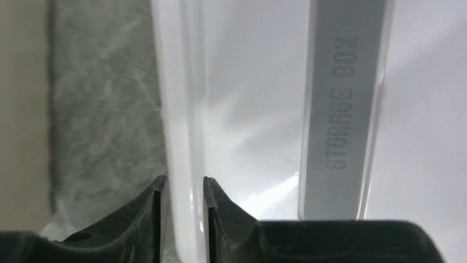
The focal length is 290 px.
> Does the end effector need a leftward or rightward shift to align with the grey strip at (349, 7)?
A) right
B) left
A
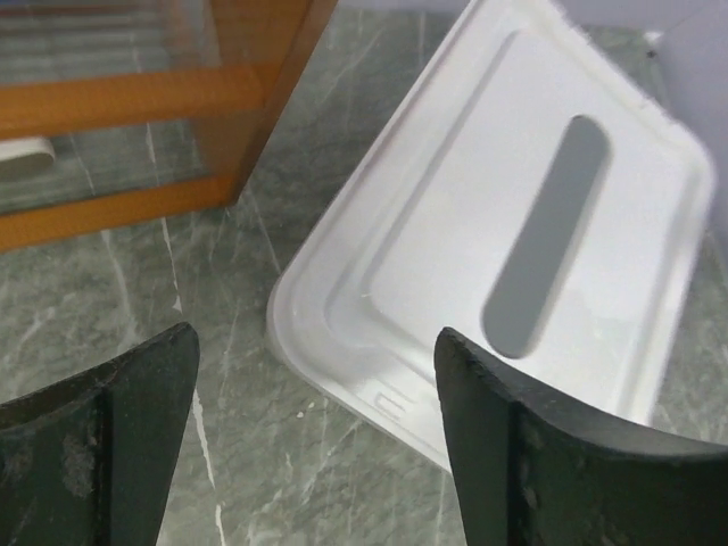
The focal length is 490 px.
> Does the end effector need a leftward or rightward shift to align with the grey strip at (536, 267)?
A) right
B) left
A
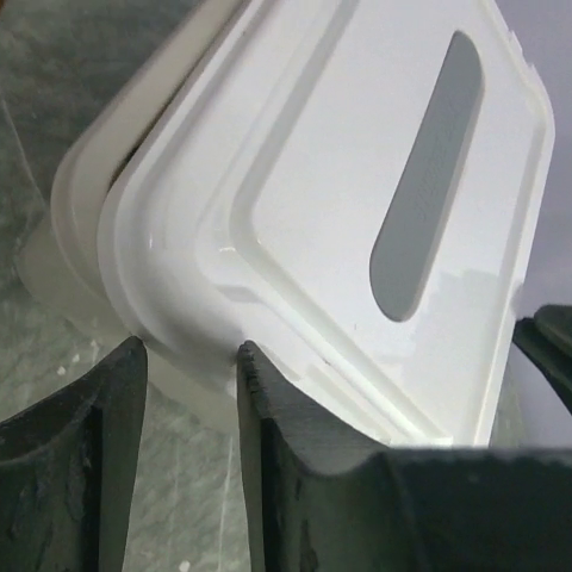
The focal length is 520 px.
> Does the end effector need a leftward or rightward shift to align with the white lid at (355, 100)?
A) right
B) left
A
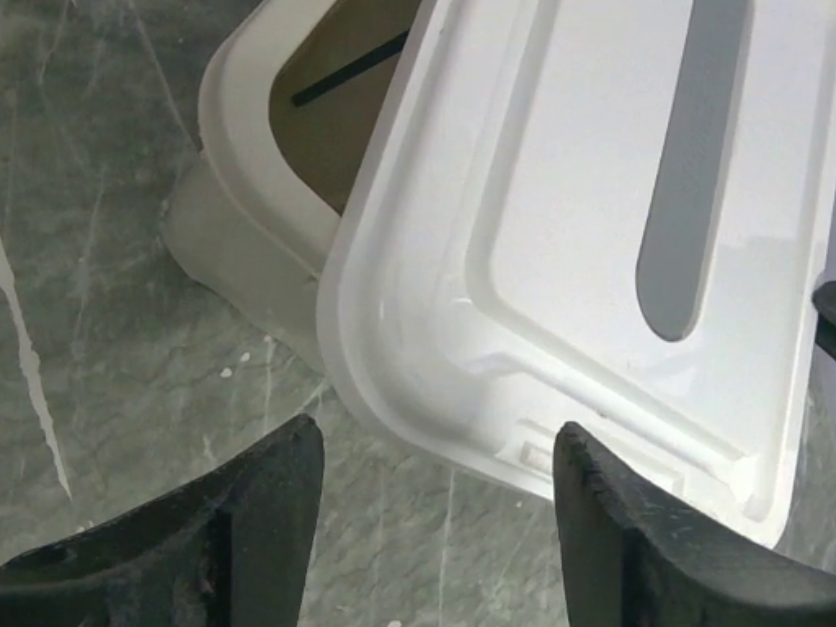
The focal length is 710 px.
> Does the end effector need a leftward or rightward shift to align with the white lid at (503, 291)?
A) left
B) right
B
